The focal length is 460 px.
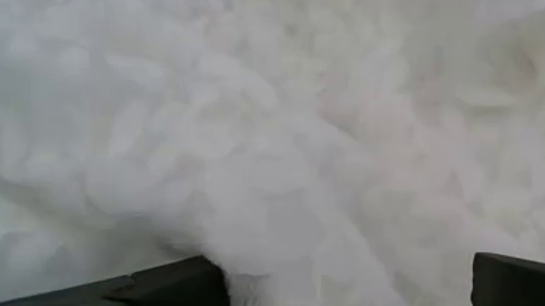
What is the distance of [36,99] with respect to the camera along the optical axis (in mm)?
119

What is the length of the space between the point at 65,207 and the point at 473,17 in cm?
15.5

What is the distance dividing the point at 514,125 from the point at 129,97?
13.5cm

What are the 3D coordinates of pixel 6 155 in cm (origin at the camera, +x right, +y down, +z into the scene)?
(-6.4, 0.1, 11.7)

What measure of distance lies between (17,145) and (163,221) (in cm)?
4.1

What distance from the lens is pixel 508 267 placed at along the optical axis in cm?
8.6

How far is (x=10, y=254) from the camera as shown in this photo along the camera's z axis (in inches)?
4.57

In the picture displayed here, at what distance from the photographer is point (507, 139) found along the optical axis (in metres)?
0.163

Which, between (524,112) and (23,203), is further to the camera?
(524,112)

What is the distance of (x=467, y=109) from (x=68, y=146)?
13.5 centimetres

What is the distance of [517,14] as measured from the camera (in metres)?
0.165

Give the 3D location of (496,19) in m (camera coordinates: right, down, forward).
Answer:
(0.084, -0.050, 0.169)

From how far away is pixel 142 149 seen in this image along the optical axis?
0.117 m

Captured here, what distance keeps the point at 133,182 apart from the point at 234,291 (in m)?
0.035

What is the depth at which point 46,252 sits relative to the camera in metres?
0.116

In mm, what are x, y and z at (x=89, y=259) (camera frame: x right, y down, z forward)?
(-45, 27, 116)

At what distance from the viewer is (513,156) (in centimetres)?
15.9

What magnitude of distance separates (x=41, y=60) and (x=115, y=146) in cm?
2.9

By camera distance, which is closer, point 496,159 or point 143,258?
point 143,258

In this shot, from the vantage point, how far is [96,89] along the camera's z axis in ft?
0.400
